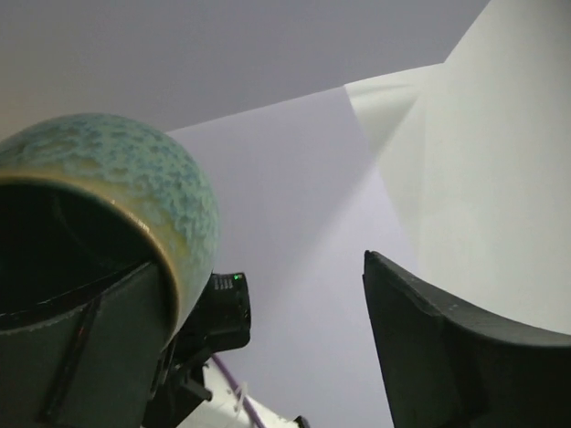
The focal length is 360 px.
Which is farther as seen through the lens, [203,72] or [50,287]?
[203,72]

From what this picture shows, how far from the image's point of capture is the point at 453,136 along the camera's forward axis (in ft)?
3.612

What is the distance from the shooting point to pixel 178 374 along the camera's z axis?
330 mm

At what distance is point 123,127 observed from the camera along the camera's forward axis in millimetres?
135

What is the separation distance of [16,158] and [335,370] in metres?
0.808

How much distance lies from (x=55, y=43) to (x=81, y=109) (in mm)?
177

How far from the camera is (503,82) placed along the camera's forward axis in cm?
116.3

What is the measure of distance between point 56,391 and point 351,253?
2.768 ft

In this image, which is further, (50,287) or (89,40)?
(89,40)

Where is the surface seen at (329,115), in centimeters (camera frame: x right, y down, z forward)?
(12.2, -27.3, 99.1)

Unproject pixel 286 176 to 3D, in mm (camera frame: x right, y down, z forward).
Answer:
(2, -96, 924)

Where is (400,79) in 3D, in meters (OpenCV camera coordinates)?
(0.367, -0.428, 1.135)

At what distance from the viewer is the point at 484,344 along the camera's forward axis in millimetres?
63

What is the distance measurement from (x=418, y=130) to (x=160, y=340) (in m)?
1.111

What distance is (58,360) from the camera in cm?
7.0

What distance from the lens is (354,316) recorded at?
0.842 metres

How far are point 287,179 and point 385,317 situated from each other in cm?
81.1

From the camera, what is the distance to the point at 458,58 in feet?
3.848

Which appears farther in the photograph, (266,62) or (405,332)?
(266,62)

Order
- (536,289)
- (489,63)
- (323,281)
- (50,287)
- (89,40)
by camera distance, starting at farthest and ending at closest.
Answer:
(489,63) > (536,289) > (323,281) > (89,40) > (50,287)

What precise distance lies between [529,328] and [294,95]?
38.04 inches

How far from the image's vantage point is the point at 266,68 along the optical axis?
0.840 m

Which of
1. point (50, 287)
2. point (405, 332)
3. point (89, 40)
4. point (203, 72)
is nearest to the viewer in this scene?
point (405, 332)
